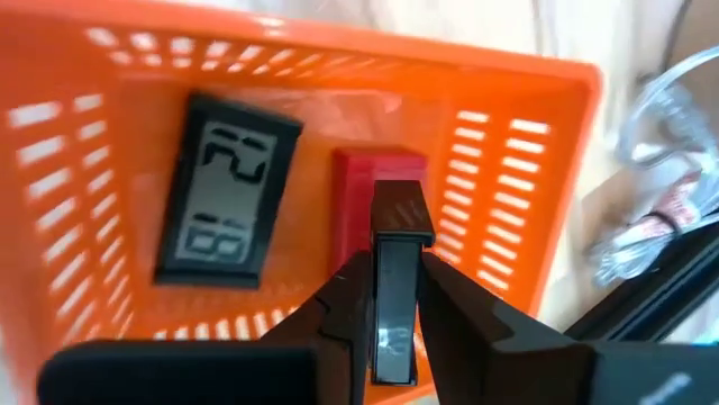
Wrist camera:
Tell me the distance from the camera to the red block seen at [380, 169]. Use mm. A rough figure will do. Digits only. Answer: 137
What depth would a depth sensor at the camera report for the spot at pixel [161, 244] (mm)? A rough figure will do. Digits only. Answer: 121
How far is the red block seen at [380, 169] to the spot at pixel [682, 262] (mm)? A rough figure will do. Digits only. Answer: 296
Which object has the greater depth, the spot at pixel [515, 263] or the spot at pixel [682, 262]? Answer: spot at pixel [682, 262]
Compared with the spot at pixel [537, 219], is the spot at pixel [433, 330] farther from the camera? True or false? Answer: False.
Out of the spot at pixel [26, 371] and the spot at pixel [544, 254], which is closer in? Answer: spot at pixel [26, 371]
